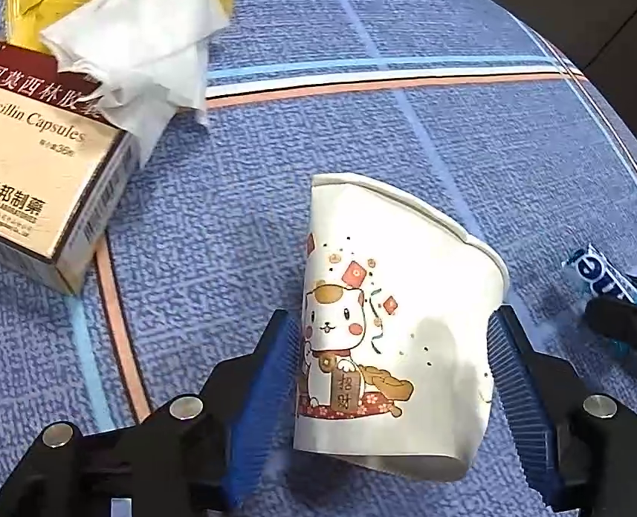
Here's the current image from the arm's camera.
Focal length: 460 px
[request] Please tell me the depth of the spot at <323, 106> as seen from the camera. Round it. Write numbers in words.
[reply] twenty centimetres
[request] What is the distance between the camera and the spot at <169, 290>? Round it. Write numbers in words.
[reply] fifteen centimetres
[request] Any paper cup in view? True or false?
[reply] true
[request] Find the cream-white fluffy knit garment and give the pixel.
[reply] no cream-white fluffy knit garment in this image
